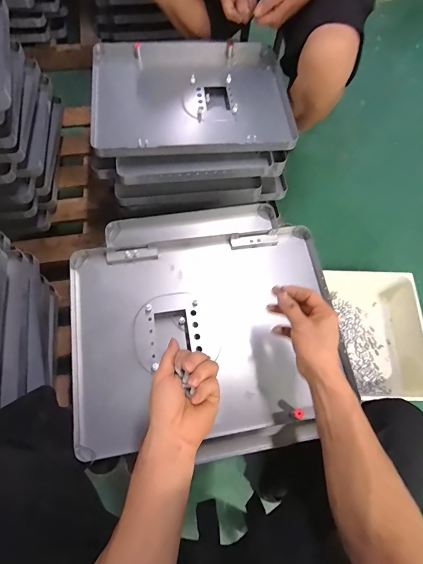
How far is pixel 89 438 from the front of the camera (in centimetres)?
53.5

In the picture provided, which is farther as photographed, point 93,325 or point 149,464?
point 93,325

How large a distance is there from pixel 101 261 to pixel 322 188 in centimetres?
93.5

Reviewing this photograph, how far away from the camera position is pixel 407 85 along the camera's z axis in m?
1.47

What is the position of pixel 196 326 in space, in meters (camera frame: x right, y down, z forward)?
(-0.027, 0.081, 0.615)

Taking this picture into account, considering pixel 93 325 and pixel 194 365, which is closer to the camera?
pixel 194 365

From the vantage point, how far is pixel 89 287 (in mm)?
629

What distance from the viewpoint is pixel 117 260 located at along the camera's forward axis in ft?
2.10

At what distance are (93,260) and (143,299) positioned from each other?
0.12 metres

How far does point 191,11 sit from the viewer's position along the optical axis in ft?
2.95

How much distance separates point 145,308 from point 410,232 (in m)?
1.06

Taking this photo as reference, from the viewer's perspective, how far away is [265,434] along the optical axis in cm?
59.1

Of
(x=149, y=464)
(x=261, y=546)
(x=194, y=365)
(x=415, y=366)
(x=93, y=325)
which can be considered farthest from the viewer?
(x=415, y=366)

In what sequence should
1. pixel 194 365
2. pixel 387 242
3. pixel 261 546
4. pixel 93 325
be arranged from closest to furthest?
1. pixel 194 365
2. pixel 261 546
3. pixel 93 325
4. pixel 387 242

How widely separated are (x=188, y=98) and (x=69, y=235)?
502 mm

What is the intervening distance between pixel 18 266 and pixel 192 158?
17.61 inches

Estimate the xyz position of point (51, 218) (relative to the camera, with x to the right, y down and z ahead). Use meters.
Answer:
(-0.466, -0.186, 0.996)

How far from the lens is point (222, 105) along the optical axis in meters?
0.87

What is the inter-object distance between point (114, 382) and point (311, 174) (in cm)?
104.9

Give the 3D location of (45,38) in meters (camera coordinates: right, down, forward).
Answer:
(-0.627, -0.919, 1.290)

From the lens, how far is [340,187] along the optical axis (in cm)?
128.6

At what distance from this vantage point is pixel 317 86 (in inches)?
31.02
